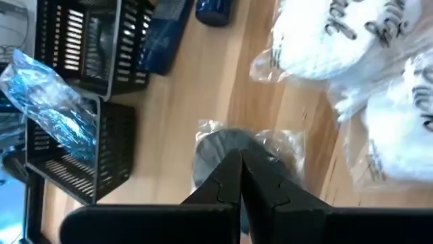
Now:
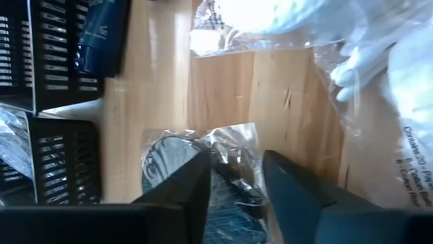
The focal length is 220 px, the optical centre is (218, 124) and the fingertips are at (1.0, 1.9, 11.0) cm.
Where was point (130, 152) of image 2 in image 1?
[169, 134]
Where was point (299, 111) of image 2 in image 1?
[313, 122]
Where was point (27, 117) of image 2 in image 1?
[99, 100]
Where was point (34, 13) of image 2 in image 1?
[120, 22]
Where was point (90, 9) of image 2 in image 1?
[154, 21]
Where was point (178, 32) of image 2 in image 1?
[228, 52]
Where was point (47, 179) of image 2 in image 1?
[103, 150]
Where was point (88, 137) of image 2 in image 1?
[130, 120]
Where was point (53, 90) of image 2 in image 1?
[120, 81]
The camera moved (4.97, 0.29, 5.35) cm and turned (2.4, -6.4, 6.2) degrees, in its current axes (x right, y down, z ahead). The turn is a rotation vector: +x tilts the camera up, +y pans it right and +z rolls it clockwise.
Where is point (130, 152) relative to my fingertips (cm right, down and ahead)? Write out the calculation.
In image 1: (169, 134)
Lens distortion: small
Without the rotation = (169, 134) rotated by (-2.4, 6.4, -6.2) degrees = (196, 147)
Disparity in x = 196 - 130 = 66 px
Pixels from centre = 196 - 218 = -22 px
Depth = (focal length × move right - pixels from centre × move ahead) / disparity = (220 × 4.97 - (-22) × 5.35) / 66 = (1093.4 - (-117.7)) / 66 = 1211.1 / 66 = 18.3 cm
Right of the camera = (x - centre x) × depth / focal length = (130 - 218) × 18.3 / 220 = -7.3 cm
Down from the camera = (y - centre y) × depth / focal length = (152 - 124) × 18.3 / 220 = 2.3 cm
Offset = (right, down, depth) - fingertips = (-7.3, 2.3, 18.3) - (1.0, 1.9, 11.0) = (-8.3, 0.4, 7.3) cm
Is that point where the fingertips would close? no
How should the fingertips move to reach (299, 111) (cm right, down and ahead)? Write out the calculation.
In image 1: (313, 122)
Lens distortion: small
Without the rotation = (313, 122) rotated by (-2.4, 6.4, -6.2) degrees = (343, 119)
Disparity in x = 343 - 299 = 44 px
Pixels from centre = 343 - 218 = 125 px
Depth = (focal length × move right - pixels from centre × move ahead) / disparity = (220 × 4.97 - 125 × 5.35) / 44 = (1093.4 - 668.75) / 44 = 424.65 / 44 = 9.7 cm
Right of the camera = (x - centre x) × depth / focal length = (299 - 218) × 9.7 / 220 = 3.6 cm
Down from the camera = (y - centre y) × depth / focal length = (111 - 124) × 9.7 / 220 = -0.6 cm
Offset = (right, down, depth) - fingertips = (3.6, -0.6, 9.7) - (1.0, 1.9, 11.0) = (2.6, -2.5, -1.3) cm
Is that point where the fingertips would close? no
